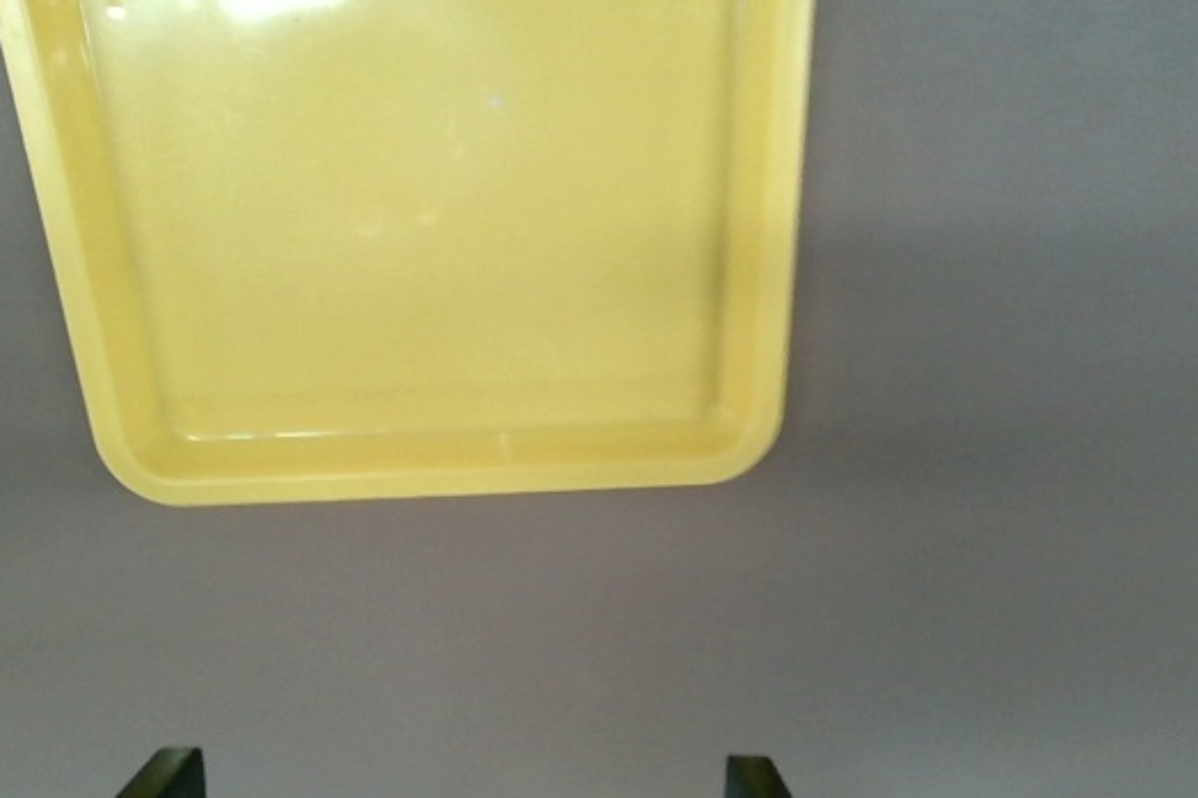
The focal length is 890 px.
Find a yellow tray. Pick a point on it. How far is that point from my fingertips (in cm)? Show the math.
Where the fingertips would meet: pixel (473, 771), depth ≈ 16.4 cm
Yellow tray: pixel (417, 184), depth ≈ 41.2 cm
Ahead = object depth - fingertip depth = 41.2 - 16.4 = 24.8 cm
Right of the fingertips ≈ -4.3 cm
Down from the fingertips ≈ -18.3 cm
Total distance = √(ahead² + right² + down²) = √(24.8² + (-4.3)² + (-18.3)²) = 31.1 cm
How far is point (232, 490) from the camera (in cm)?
43.8
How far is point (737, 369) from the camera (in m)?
0.438
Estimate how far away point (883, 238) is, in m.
0.427
